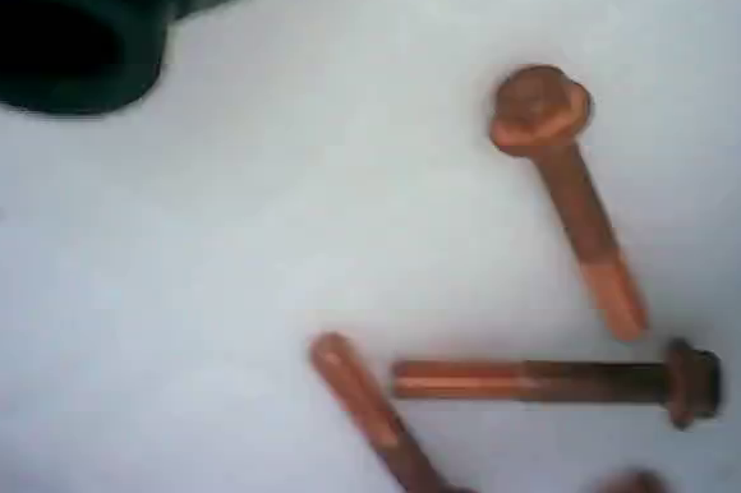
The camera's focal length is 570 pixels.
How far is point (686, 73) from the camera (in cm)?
12.1
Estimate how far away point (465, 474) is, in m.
0.146
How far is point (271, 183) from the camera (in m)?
0.123
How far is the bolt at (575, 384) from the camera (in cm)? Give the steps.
Actual span ≈ 7.5 cm
Opposite edges: (394, 384), (721, 384)
Span in pixels = 721 - 394 = 327 px
Distance from the camera = focal length × actual span / span in pixels = 570 × 7.5 / 327 = 13.1 cm
